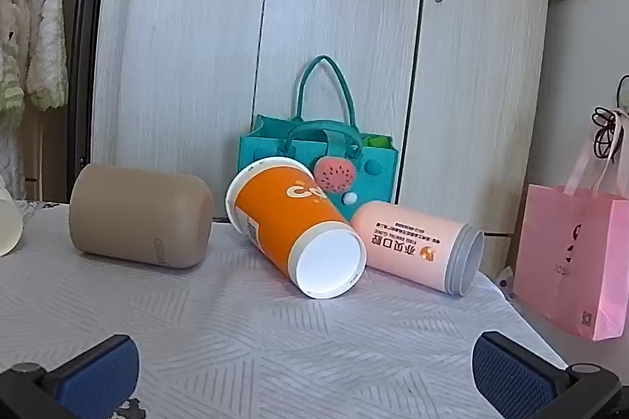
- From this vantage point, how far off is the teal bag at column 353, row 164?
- approx. 94.9 cm
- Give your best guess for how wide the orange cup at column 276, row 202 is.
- approx. 6.7 cm
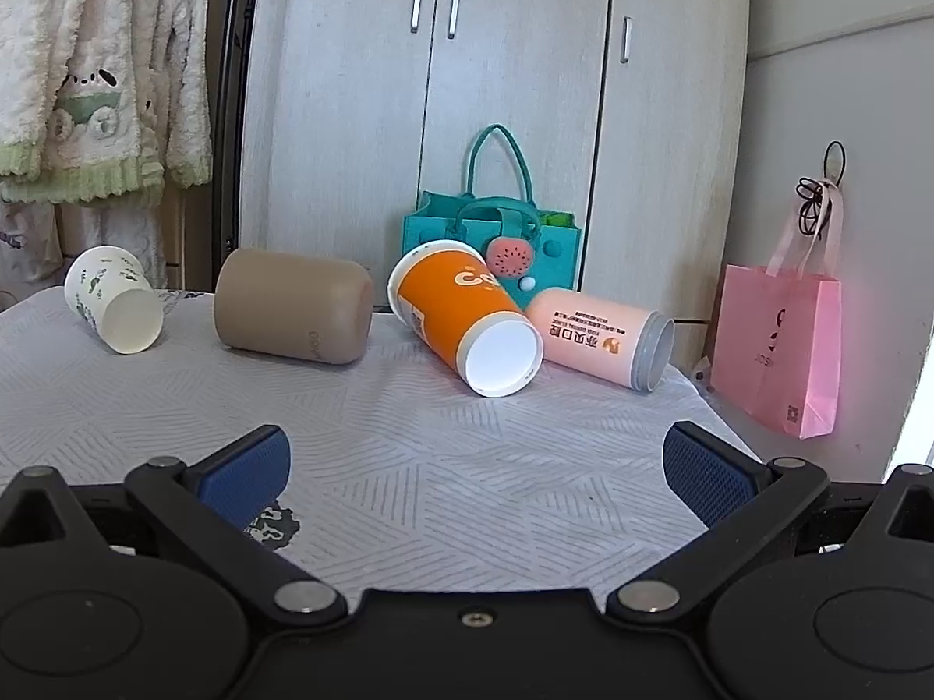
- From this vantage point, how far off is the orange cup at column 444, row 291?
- approx. 42.8 cm
